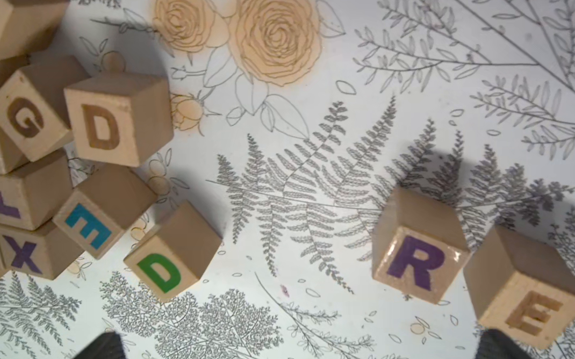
point (350, 198) depth from viewpoint = 7 in.
point (494, 186) depth from viewpoint = 6 in.
point (505, 288) depth from viewpoint = 6 in.
